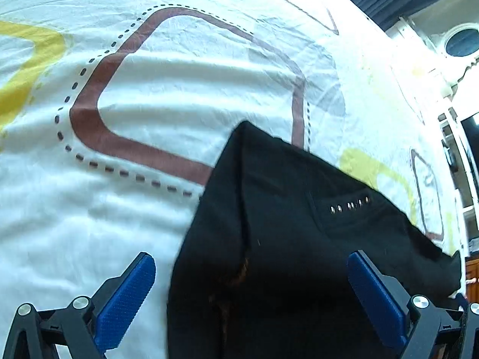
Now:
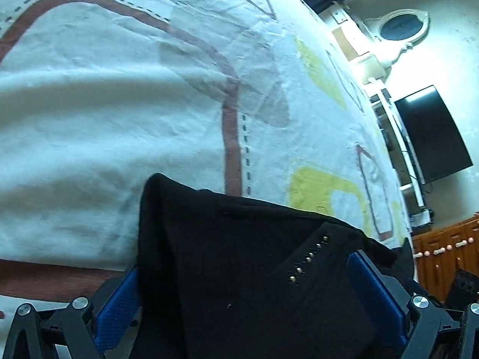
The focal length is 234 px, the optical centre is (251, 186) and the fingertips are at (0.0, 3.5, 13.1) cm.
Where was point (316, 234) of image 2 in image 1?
[359, 193]
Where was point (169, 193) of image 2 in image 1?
[250, 134]
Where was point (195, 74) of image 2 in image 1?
[273, 70]
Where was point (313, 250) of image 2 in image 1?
[355, 202]
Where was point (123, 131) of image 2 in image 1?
[227, 96]
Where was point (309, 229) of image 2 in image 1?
[354, 188]
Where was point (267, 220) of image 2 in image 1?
[319, 167]
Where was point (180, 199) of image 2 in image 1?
[258, 139]
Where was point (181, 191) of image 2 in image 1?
[260, 134]
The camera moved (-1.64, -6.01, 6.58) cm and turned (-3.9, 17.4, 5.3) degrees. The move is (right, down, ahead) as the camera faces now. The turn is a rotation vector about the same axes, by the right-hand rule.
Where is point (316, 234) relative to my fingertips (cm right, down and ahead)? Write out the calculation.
In image 1: (359, 193)
Lens distortion: small
Corrected for the turn = (359, 193) rotated by (3.9, -17.4, -5.3) degrees = (281, 171)
Parallax in y = 171 - 234 = -63 px
Pixels from centre = 171 - 186 = -15 px
Depth = (focal length · move down - pixels from centre · move ahead) / parallax = (234 · (-6.01) - (-15) · 6.58) / (-63) = (-1406.34 - (-98.7)) / (-63) = -1307.64 / (-63) = 20.8 cm
Right of the camera ≈ 6.0 cm
Down from the camera ≈ 4.5 cm
Offset = (right, down, depth) - fingertips = (6.0, 4.5, 20.8) - (0.0, 3.5, 13.1) = (6.0, 1.0, 7.7) cm
Is that point where the fingertips would close? no
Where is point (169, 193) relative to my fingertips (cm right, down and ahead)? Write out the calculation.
In image 1: (250, 134)
Lens distortion: small
Corrected for the turn = (250, 134) rotated by (3.9, -17.4, -5.3) degrees = (170, 117)
Parallax in y = 117 - 193 = -76 px
Pixels from centre = 117 - 186 = -69 px
Depth = (focal length · move down - pixels from centre · move ahead) / parallax = (234 · (-6.01) - (-69) · 6.58) / (-76) = (-1406.34 - (-454.02)) / (-76) = -952.32 / (-76) = 12.5 cm
Right of the camera ≈ -4.6 cm
Down from the camera ≈ 0.4 cm
Offset = (right, down, depth) - fingertips = (-4.6, 0.4, 12.5) - (0.0, 3.5, 13.1) = (-4.6, -3.1, -0.6) cm
Is that point where the fingertips would close? no
